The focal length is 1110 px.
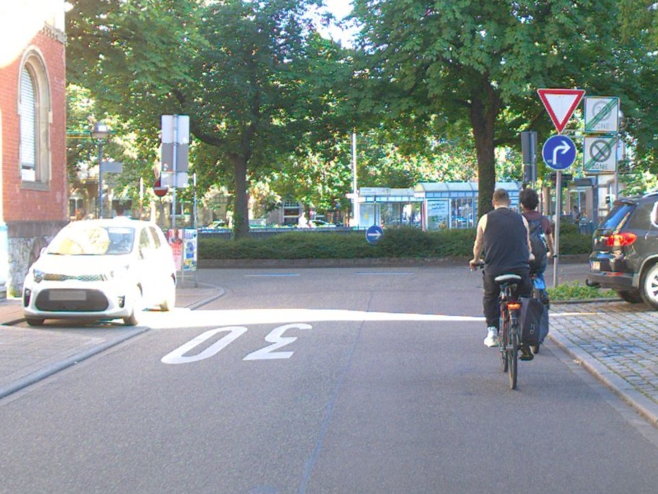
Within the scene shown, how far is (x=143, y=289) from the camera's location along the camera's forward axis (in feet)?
55.6

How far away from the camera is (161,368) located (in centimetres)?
1181

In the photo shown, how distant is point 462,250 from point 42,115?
616 inches

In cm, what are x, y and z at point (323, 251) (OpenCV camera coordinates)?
(-17, 14, 3639)

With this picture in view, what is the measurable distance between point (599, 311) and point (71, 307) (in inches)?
299

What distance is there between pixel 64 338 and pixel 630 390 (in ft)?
25.9

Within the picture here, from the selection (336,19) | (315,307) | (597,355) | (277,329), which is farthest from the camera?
(336,19)

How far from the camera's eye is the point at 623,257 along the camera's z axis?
15932 mm

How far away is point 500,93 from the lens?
36.5m

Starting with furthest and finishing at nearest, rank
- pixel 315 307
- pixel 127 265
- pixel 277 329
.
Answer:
1. pixel 315 307
2. pixel 127 265
3. pixel 277 329

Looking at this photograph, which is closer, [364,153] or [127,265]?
[127,265]

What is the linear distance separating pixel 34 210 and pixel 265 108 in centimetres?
1737

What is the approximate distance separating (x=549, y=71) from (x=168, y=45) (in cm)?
1288

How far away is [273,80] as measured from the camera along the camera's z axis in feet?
125

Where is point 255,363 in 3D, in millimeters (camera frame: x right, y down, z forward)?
(-757, 1159, 11739)

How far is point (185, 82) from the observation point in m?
36.4

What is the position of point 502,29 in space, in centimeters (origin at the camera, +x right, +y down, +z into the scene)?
(516, -618, 3268)

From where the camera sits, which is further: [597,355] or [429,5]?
[429,5]

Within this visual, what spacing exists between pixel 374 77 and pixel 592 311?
19.6 meters

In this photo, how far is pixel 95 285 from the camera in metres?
16.1

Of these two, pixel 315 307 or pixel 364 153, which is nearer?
pixel 315 307

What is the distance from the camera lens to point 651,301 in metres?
15.8

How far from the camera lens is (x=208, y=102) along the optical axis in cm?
3675
